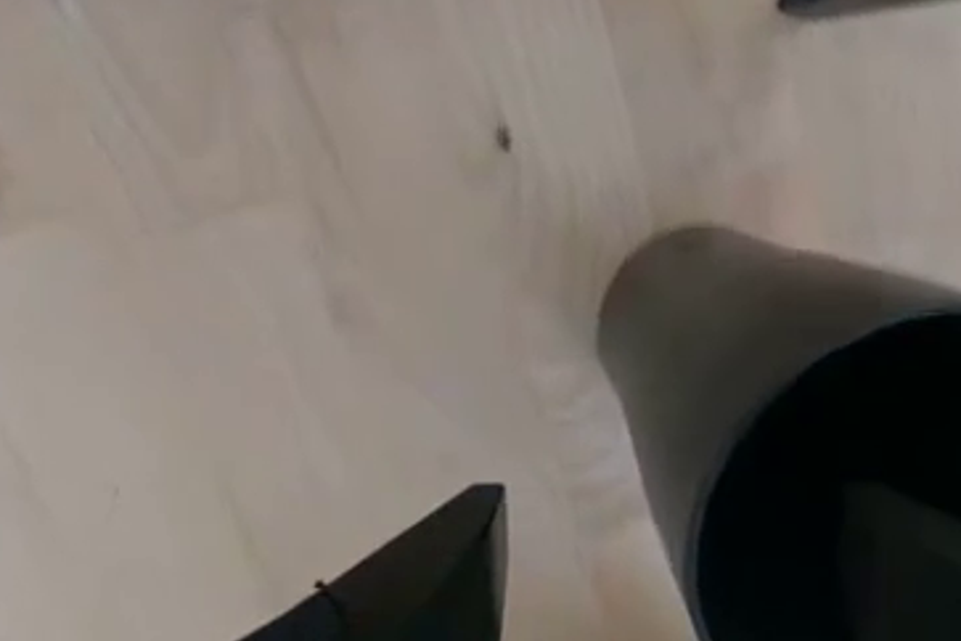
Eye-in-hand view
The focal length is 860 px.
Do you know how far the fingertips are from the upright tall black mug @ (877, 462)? roughly 4 inches
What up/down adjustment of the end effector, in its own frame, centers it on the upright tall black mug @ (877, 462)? down 1 inch
